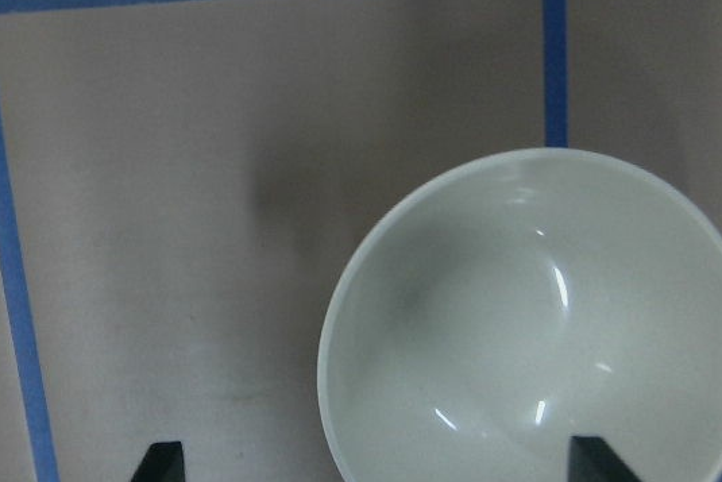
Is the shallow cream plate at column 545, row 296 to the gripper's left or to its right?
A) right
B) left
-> A
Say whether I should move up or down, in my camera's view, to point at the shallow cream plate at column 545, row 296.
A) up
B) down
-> A
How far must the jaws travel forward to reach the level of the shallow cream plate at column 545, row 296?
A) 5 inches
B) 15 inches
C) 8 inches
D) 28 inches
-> A
